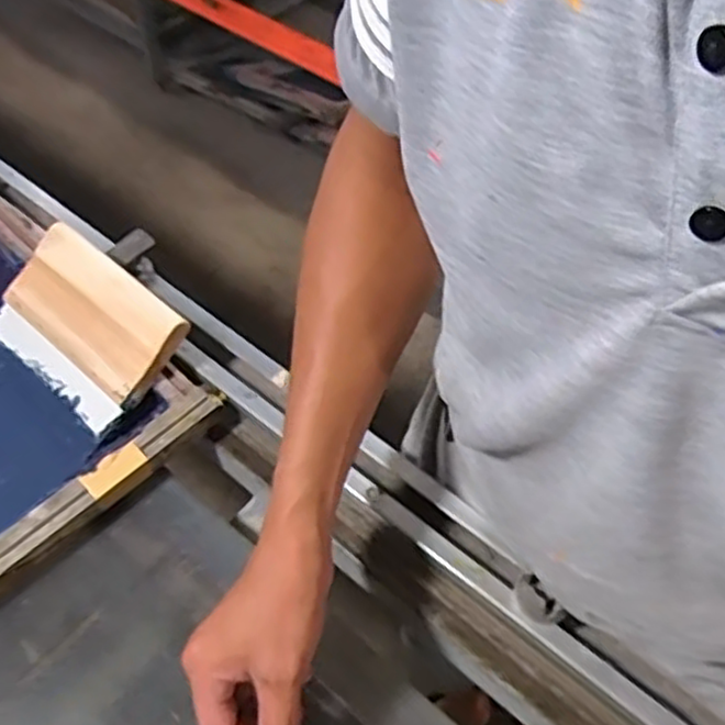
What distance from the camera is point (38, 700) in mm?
524

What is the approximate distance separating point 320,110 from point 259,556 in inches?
56.61

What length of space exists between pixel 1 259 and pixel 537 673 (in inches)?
23.06

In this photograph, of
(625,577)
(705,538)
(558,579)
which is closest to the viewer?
(705,538)

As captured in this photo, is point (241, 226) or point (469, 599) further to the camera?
point (241, 226)

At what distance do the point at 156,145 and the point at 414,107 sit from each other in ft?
6.073

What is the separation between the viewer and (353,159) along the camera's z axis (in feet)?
1.499

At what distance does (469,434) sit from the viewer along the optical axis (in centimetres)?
41.5

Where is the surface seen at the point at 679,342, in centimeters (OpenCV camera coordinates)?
(10.7, -0.7, 26.9)

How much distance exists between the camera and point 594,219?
0.843 feet

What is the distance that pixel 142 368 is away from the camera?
2.007 ft

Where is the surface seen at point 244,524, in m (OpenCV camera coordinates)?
(-0.098, 0.135, 0.653)

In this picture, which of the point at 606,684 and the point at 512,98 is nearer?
the point at 512,98

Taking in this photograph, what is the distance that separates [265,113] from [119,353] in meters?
1.259

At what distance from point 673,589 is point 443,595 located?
0.727 feet

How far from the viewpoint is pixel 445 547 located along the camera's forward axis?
22.13 inches

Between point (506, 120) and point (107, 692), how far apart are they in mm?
468

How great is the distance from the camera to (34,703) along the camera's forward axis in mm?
522

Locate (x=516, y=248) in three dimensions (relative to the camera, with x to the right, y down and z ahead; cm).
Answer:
(5.8, -4.3, 29.7)

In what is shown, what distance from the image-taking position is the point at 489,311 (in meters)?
0.345

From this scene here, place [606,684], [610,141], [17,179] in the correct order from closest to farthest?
[610,141] < [606,684] < [17,179]

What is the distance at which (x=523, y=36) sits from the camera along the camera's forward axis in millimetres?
239

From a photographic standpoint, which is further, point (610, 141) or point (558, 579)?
point (558, 579)
